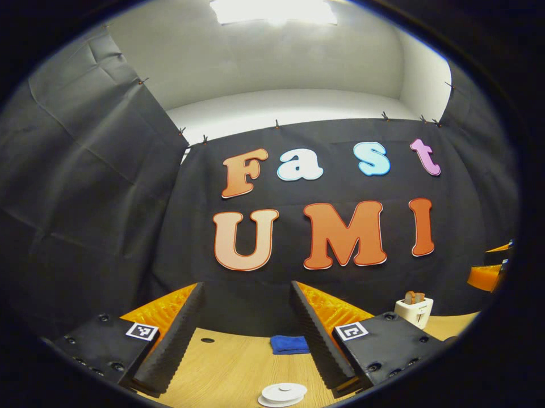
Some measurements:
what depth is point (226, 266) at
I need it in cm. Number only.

76.7

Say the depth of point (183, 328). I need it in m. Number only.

0.076

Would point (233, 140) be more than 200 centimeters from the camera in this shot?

no

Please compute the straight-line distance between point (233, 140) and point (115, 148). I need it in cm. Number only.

77.2

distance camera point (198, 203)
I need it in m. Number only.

0.961

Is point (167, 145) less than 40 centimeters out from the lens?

no

